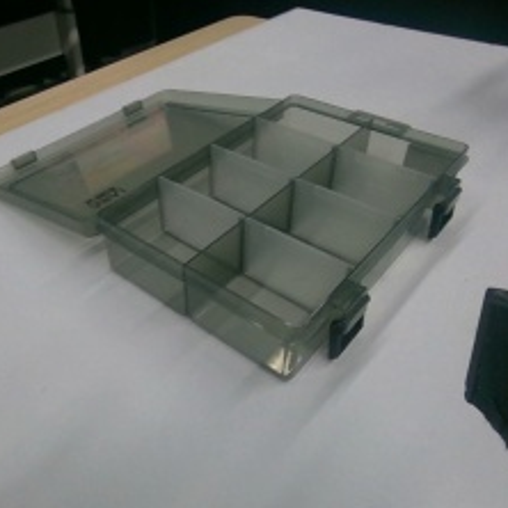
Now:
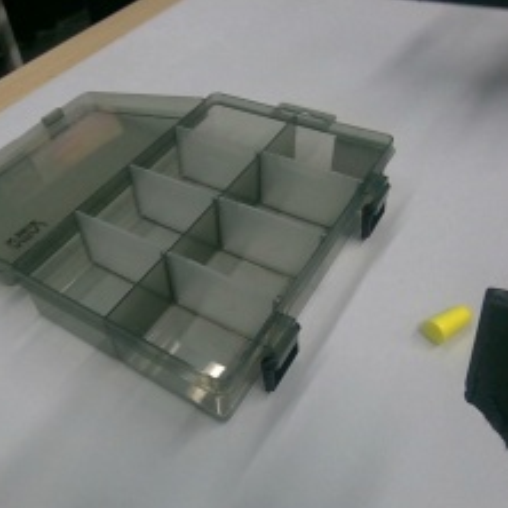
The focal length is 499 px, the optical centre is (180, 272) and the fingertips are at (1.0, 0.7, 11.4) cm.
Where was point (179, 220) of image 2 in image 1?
[251, 200]
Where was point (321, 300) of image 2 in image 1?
[387, 285]
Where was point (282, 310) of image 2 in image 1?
[354, 278]
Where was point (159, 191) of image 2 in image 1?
[236, 170]
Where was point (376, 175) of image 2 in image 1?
[449, 177]
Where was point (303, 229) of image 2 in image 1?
[377, 212]
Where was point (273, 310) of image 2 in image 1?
[346, 277]
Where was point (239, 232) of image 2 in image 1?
[311, 213]
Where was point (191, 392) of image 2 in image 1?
[258, 346]
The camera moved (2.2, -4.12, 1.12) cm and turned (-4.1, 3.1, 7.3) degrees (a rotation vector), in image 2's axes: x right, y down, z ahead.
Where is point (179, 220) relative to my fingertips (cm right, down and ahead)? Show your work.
Match in image 1: (251, 200)
Lens distortion: small
Corrected for the turn = (251, 200) rotated by (4.1, -3.1, -7.3) degrees = (212, 157)
Parallax in y = 157 − 220 = -63 px
Pixels from centre = 157 − 272 = -115 px
Depth = (focal length × move down − pixels from centre × move ahead) ÷ parallax = (499 × (-4.12) − (-115) × 1.12) ÷ (-63) = (-2055.88 − (-128.8)) ÷ (-63) = -1927.08 ÷ (-63) = 30.6 cm
Right of the camera = (x − centre x) × depth ÷ focal length = (179 − 180) × 30.6 ÷ 499 = -0.1 cm
Down from the camera = (y − centre y) × depth ÷ focal length = (220 − 272) × 30.6 ÷ 499 = -3.2 cm
Offset = (right, down, depth) − fingertips = (-0.1, -3.2, 30.6) − (1.0, 0.7, 11.4) = (-1.1, -3.9, 19.2) cm
If I closed now, would that point be between the fingertips? no
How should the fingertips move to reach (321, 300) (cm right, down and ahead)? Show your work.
Match in image 1: (387, 285)
Lens distortion: small
Corrected for the turn = (387, 285) rotated by (4.1, -3.1, -7.3) degrees = (354, 225)
Parallax in y = 225 − 300 = -75 px
Pixels from centre = 225 − 272 = -47 px
Depth = (focal length × move down − pixels from centre × move ahead) ÷ parallax = (499 × (-4.12) − (-47) × 1.12) ÷ (-75) = (-2055.88 − (-52.64)) ÷ (-75) = -2003.24 ÷ (-75) = 26.7 cm
Right of the camera = (x − centre x) × depth ÷ focal length = (321 − 180) × 26.7 ÷ 499 = 7.5 cm
Down from the camera = (y − centre y) × depth ÷ focal length = (300 − 272) × 26.7 ÷ 499 = 1.5 cm
Offset = (right, down, depth) − fingertips = (7.5, 1.5, 26.7) − (1.0, 0.7, 11.4) = (6.5, 0.8, 15.3) cm
If I closed now, would that point be between the fingertips? no
